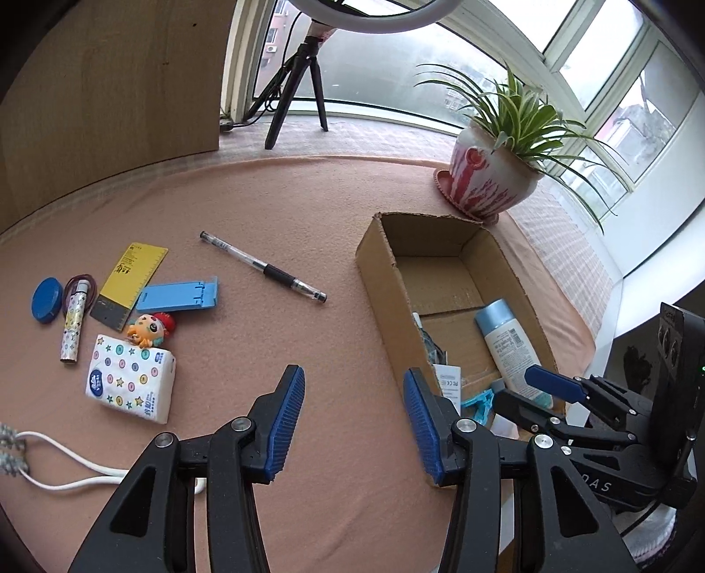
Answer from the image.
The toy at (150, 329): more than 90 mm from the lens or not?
yep
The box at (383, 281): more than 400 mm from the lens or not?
nope
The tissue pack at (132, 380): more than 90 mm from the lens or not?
yep
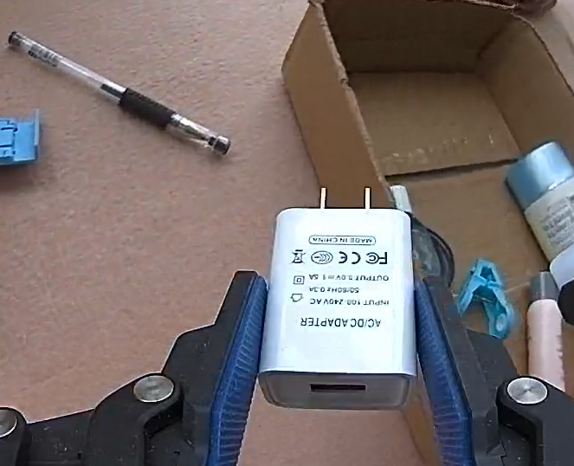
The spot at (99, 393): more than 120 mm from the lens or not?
yep
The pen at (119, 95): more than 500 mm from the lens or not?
nope
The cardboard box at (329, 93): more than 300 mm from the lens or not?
nope
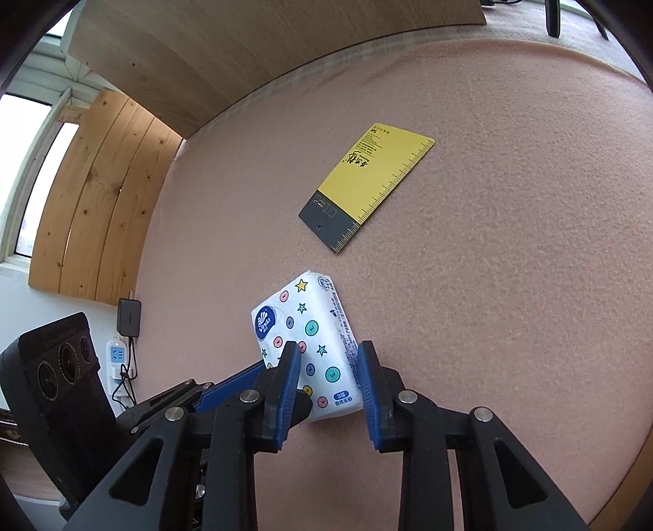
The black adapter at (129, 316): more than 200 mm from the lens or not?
yep
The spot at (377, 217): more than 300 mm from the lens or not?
nope
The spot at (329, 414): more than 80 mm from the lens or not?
yep
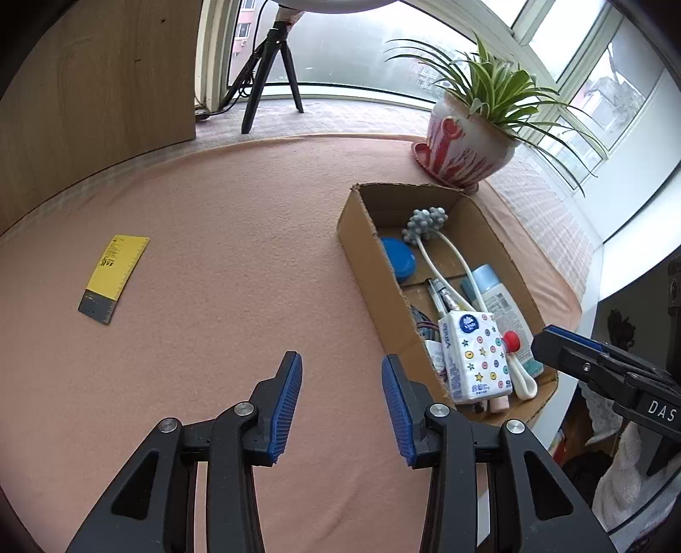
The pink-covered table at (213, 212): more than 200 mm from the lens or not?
yep
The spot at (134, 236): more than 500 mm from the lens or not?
nope
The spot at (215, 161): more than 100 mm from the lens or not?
yep
